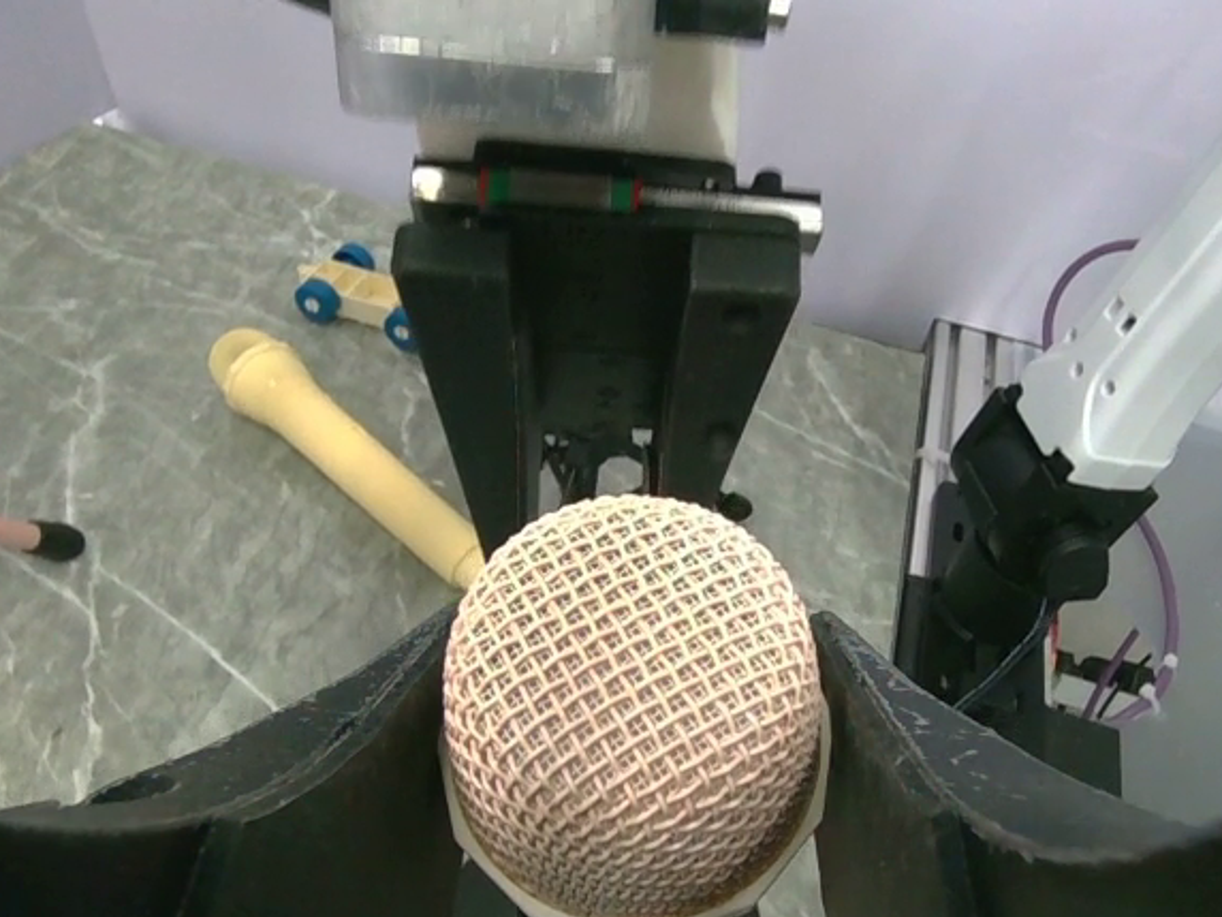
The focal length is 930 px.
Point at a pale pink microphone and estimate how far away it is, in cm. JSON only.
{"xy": [635, 715], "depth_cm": 9.8}
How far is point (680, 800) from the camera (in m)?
0.10
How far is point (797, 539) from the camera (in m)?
0.56
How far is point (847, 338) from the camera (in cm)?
70.6
